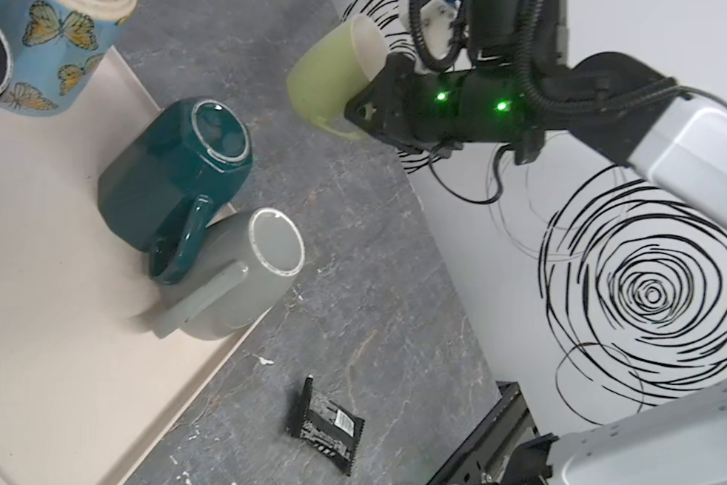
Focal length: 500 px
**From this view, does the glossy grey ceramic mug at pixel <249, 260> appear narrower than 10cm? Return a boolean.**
true

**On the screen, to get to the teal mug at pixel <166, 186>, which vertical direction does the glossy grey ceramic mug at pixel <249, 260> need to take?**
up

